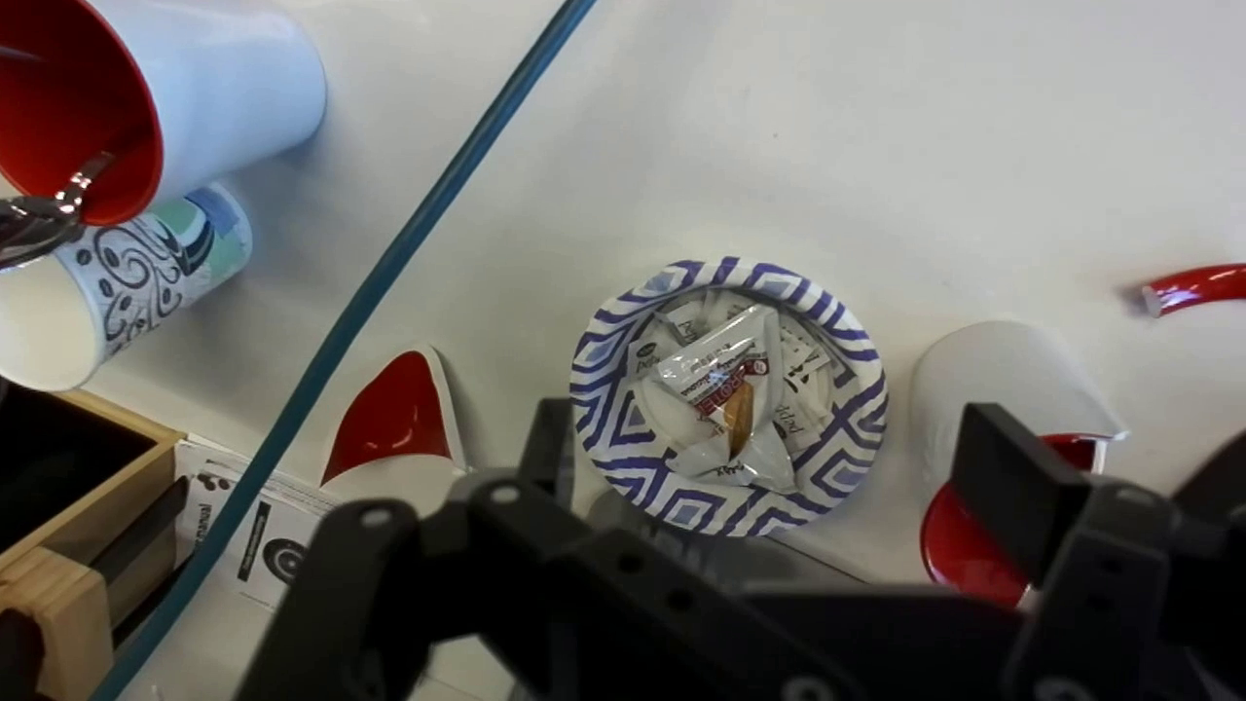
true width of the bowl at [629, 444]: 14.7 centimeters
